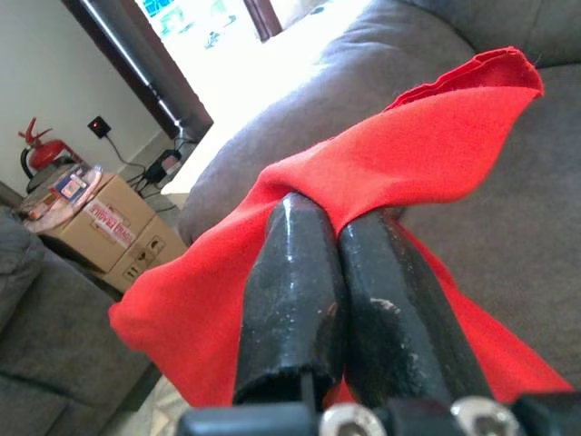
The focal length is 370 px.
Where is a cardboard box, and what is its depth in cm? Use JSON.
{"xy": [97, 235], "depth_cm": 101.4}
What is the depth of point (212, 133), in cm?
109.2
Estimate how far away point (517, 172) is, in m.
0.431
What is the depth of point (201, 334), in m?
0.111
